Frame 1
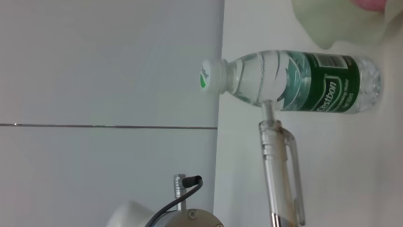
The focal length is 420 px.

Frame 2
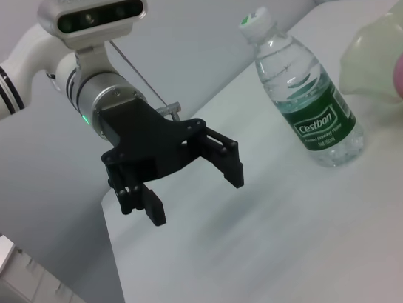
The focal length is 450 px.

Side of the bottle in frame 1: right.
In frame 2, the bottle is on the right.
